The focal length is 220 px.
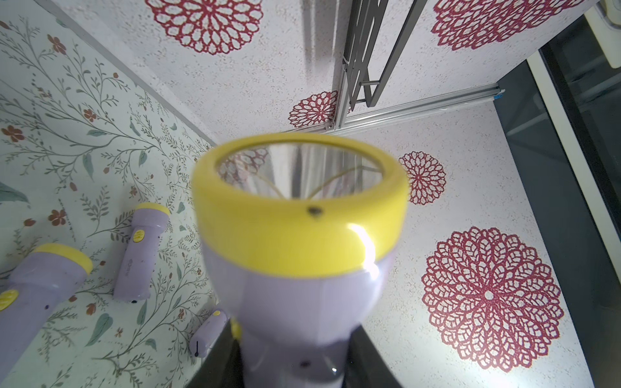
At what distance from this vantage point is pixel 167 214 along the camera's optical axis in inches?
12.75

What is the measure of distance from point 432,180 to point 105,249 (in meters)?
0.81

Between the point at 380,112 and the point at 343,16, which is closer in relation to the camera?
the point at 343,16

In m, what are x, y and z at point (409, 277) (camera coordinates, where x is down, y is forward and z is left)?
(0.249, 0.671, -0.351)

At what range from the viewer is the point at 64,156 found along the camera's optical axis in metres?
0.24

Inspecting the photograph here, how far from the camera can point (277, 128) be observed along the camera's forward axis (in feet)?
2.28

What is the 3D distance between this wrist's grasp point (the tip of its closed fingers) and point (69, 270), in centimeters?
21.6

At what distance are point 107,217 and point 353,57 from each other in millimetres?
446

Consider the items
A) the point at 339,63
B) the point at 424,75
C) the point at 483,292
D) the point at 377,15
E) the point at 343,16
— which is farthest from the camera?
the point at 483,292

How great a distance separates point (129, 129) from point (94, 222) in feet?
0.49

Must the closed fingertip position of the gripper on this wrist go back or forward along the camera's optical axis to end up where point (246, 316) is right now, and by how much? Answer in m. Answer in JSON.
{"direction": "back", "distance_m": 0.036}

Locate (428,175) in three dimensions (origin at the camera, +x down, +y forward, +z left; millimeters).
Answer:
(-52, 705, -429)

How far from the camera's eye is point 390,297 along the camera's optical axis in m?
0.67

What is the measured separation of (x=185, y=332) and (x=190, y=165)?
310 mm

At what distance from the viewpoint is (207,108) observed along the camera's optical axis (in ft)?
1.76

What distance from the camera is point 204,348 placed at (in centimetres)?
37.8

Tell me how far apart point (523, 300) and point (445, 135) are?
0.50 metres

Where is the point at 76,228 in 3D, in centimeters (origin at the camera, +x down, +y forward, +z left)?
(3.7, 23.5, 23.8)

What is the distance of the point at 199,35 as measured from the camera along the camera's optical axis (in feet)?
1.19

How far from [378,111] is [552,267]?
65.5 centimetres

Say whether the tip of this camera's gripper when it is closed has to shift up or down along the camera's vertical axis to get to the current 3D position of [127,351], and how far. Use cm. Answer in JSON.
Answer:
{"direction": "down", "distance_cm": 13.4}

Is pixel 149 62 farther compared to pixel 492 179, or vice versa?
pixel 492 179

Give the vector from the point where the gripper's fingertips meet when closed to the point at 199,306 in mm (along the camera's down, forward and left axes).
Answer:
(158, 327, 187)

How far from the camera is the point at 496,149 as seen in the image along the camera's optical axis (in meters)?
0.69

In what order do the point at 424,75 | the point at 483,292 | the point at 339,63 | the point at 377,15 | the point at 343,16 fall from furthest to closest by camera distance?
the point at 483,292
the point at 424,75
the point at 339,63
the point at 343,16
the point at 377,15

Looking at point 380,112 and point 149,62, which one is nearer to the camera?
point 149,62

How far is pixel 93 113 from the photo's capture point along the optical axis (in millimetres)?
280
